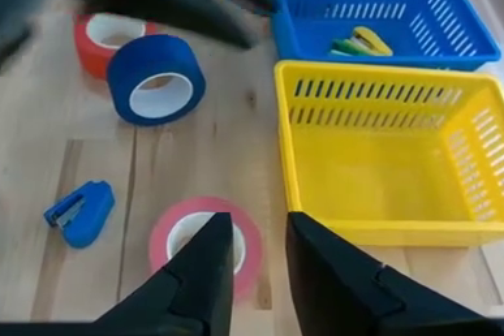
Operator: After a 180-degree roll of the camera about its lens axis, is the pink tape roll at <188, 215> pictured to the left or right of the red roll at <104, 30>?
Robot: left
Operator: Someone behind the camera has a finger on the red roll at <104, 30>. Should I tell them to slide it left or right to reach the pink tape roll at <188, 215>?
Robot: right
Operator: To centre the blue tape roll at <156, 55> in a zoomed-in view, which direction should the image itself be dragged, left or right?
Robot: right
